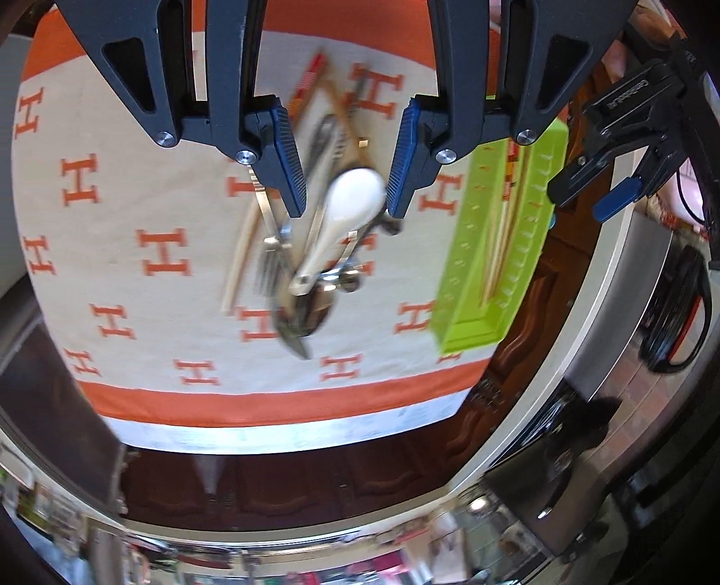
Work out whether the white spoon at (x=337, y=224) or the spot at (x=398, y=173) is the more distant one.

The white spoon at (x=337, y=224) is more distant.

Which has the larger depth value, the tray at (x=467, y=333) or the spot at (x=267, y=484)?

Farther: the spot at (x=267, y=484)

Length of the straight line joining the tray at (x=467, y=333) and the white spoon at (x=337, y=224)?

Roughly 23 centimeters in a straight line.

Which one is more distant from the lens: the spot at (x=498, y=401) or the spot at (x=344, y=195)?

I'd go with the spot at (x=498, y=401).

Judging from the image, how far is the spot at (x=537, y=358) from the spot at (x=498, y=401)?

About 17 centimeters.

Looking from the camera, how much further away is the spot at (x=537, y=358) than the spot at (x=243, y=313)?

19 centimeters, approximately.

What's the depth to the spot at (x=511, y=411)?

Approximately 48 centimeters.

